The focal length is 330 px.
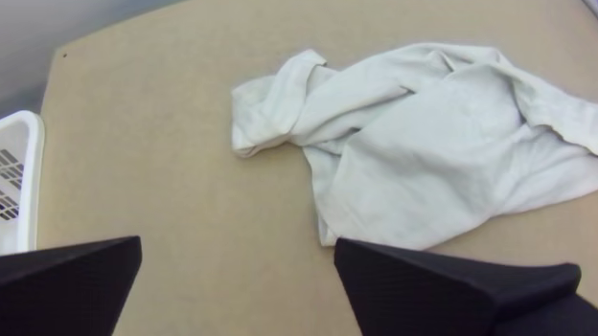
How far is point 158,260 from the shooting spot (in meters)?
0.253

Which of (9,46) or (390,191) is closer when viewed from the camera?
(390,191)

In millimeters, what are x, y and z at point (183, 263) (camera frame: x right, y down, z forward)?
(-93, 80, 253)

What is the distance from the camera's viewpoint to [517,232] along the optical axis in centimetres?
25.7

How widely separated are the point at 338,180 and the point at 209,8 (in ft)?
0.960

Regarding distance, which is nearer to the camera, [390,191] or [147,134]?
[390,191]

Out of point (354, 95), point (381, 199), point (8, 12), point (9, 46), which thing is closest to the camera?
point (381, 199)

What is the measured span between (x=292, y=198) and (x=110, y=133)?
0.205 meters

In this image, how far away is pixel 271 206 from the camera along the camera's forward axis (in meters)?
0.273

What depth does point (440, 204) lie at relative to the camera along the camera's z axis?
240mm

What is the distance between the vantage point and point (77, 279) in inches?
2.32

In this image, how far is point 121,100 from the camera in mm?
325

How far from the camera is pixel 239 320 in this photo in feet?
0.770

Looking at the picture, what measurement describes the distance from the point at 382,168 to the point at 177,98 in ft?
0.709

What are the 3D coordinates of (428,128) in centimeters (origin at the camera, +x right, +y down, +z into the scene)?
(10.6, -3.1, 25.2)

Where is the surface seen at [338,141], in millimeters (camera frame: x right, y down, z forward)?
(35, -23, 287)

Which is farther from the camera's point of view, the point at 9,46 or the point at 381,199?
the point at 9,46

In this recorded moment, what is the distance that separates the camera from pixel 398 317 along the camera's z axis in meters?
0.076

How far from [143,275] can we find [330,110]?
211 millimetres

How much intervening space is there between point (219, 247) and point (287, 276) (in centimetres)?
6.0

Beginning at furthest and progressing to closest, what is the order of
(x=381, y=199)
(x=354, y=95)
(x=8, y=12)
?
(x=8, y=12) → (x=354, y=95) → (x=381, y=199)

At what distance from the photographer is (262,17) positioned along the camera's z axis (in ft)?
1.215

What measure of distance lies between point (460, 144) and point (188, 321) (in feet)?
0.843
